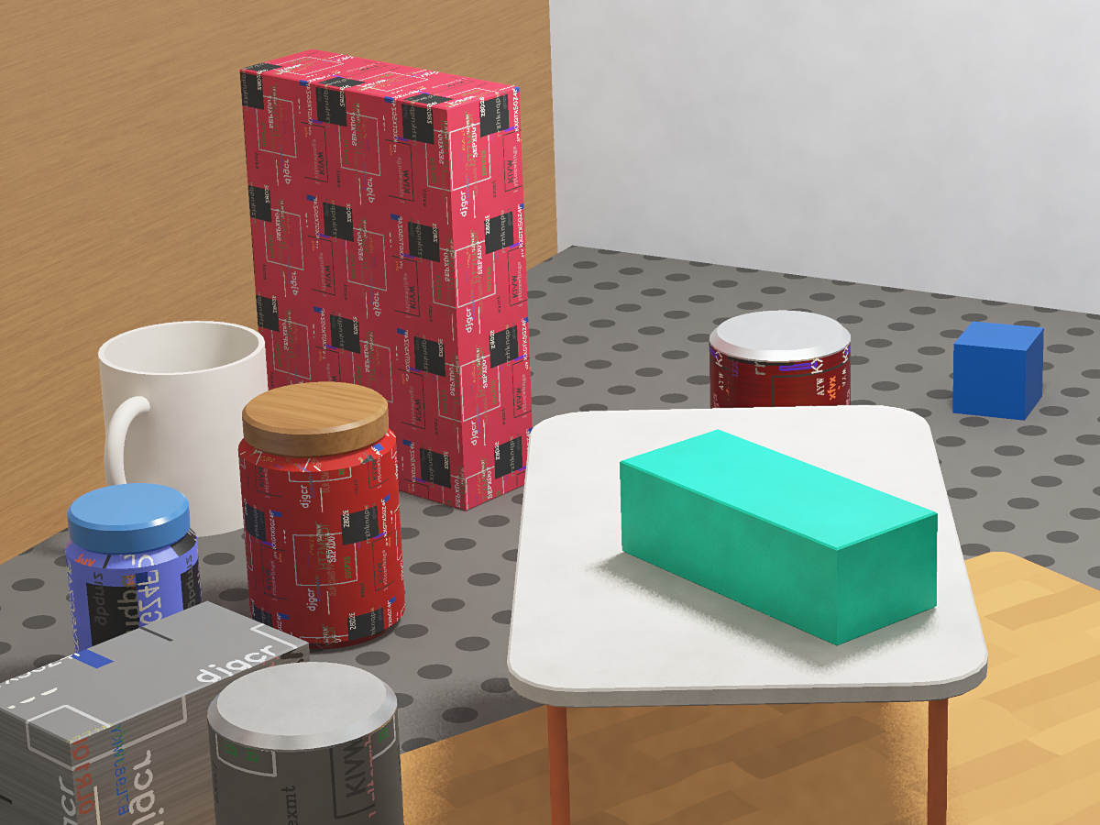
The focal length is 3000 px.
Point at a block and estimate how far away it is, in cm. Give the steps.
Position in the image: (780, 535)
Edges: (619, 477), (936, 597)
Apparent size = sqrt((936 - 619)^2 + (597 - 477)^2) = 339 px
Physical size ≈ 14.0 cm
Distance = focal length * physical size / apparent size = 3000 * 14.0 / 339 = 123.9 cm
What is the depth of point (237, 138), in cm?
517.3
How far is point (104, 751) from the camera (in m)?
1.25
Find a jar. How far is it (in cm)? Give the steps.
Position in the image: (322, 513)
Edges: (313, 382), (328, 648)
Apparent size = sqrt((328 - 313)^2 + (648 - 382)^2) = 266 px
Physical size ≈ 13.3 cm
Distance = focal length * physical size / apparent size = 3000 * 13.3 / 266 = 150.0 cm
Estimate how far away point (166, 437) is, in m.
1.60
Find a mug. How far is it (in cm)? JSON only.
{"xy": [182, 412], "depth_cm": 159.5}
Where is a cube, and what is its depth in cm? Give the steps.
Position in the image: (997, 370)
Edges: (995, 416), (1000, 323)
Apparent size = sqrt((1000 - 995)^2 + (416 - 323)^2) = 93 px
Physical size ≈ 5.7 cm
Distance = focal length * physical size / apparent size = 3000 * 5.7 / 93 = 183.9 cm
